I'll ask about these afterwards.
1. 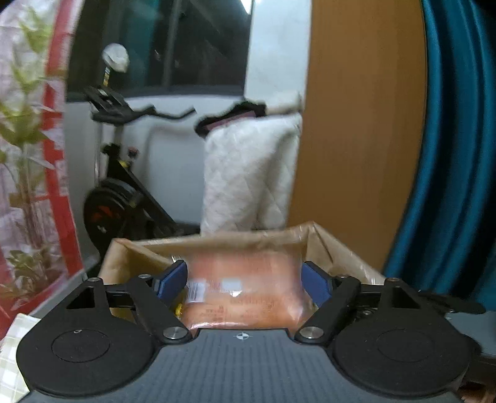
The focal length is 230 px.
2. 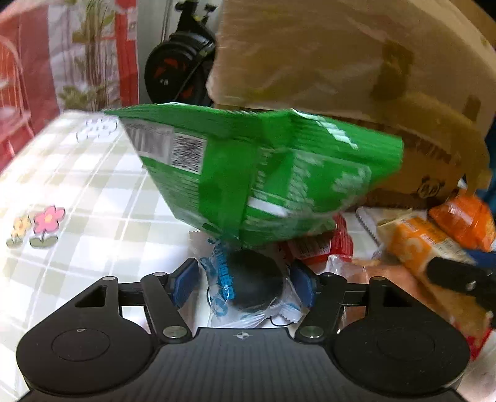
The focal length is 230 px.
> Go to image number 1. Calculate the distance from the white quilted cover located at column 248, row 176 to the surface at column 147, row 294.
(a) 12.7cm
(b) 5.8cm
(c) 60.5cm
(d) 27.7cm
c
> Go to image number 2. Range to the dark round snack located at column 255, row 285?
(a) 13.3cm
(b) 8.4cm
a
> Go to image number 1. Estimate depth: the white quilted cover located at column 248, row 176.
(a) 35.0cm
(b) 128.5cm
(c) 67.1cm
c
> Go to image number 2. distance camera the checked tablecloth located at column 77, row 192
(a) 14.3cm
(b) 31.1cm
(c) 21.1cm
c
